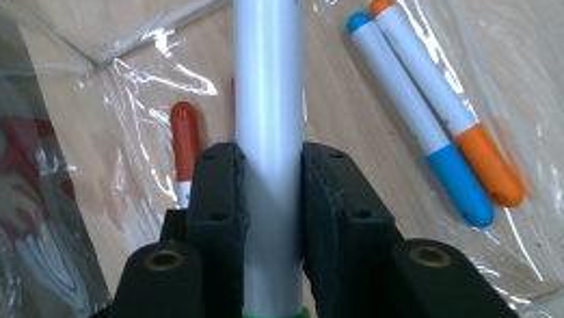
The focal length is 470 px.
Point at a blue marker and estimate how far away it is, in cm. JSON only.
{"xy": [446, 161], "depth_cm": 24.8}
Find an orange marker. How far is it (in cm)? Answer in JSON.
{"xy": [502, 184], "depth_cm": 24.4}
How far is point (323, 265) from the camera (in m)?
0.08
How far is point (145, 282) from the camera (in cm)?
6.3
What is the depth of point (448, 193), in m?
0.25
